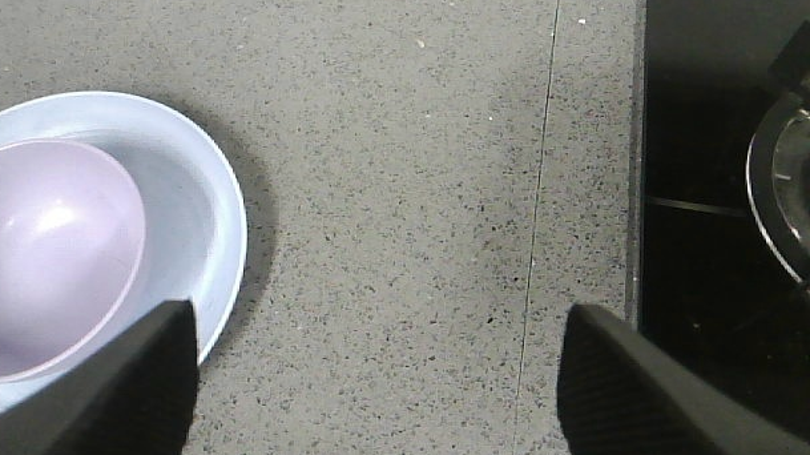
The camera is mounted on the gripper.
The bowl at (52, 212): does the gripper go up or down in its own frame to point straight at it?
down

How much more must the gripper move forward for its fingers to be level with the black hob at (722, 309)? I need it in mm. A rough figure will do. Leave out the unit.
212

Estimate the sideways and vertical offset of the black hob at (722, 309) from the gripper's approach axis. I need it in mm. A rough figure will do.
188 right / 124 down

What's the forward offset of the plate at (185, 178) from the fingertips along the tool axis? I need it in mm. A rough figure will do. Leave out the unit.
283

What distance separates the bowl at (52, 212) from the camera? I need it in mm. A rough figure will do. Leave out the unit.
405

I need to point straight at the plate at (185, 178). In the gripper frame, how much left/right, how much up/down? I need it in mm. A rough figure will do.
121 left / 72 down

